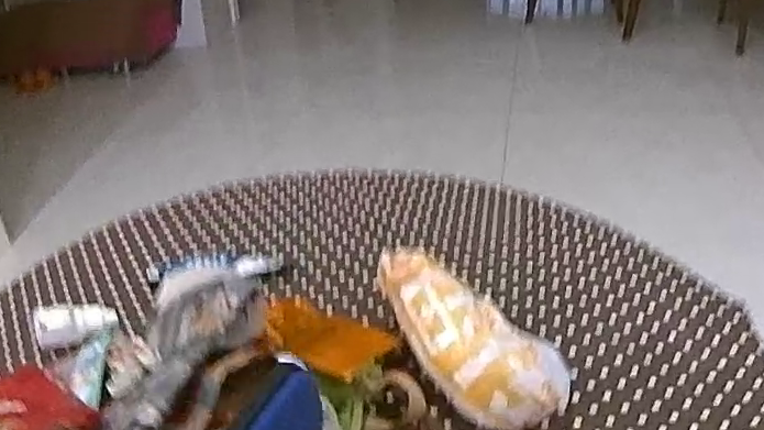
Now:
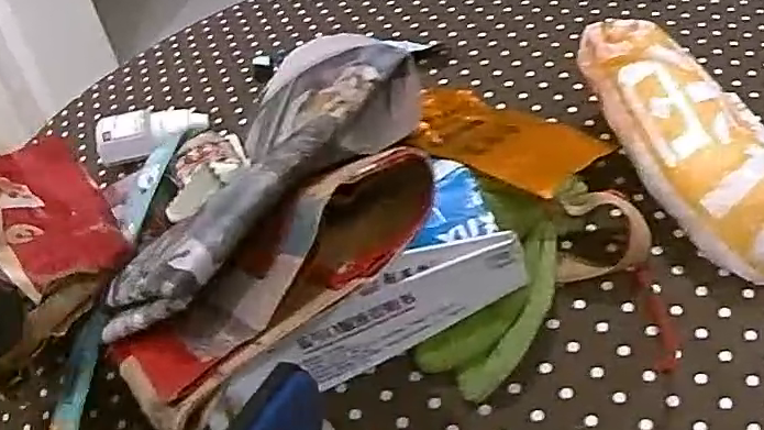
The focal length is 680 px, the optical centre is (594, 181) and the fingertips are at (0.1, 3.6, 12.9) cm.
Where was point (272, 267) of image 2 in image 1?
[190, 419]
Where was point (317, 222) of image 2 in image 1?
[216, 393]
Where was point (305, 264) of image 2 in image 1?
[211, 417]
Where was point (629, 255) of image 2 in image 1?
[408, 415]
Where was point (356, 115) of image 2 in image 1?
[229, 327]
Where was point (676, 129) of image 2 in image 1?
[437, 329]
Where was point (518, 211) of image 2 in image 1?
[334, 388]
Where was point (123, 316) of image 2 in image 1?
out of view
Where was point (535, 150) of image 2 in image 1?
[346, 344]
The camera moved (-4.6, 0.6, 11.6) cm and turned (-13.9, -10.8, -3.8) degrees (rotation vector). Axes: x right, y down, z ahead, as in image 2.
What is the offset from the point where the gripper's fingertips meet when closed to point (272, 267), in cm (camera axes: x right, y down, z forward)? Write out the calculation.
In image 1: (190, 419)
Lens distortion: too large to triangulate
Estimated depth ≈ 16.6 cm
Right of the camera ≈ -8.6 cm
Down from the camera ≈ 2.3 cm
Offset = (right, down, depth) - fingertips = (-8.6, 2.3, 16.6) - (0.1, 3.6, 12.9) = (-8.7, -1.3, 3.7) cm
Is that point where the fingertips would close? no
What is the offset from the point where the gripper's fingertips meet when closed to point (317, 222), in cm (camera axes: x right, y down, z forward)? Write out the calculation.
In image 1: (216, 393)
Lens distortion: too large to triangulate
Estimated depth ≈ 16.6 cm
Right of the camera ≈ -7.2 cm
Down from the camera ≈ 1.1 cm
Offset = (right, down, depth) - fingertips = (-7.2, 1.1, 16.6) - (0.1, 3.6, 12.9) = (-7.3, -2.5, 3.7) cm
Is that point where the fingertips would close? no
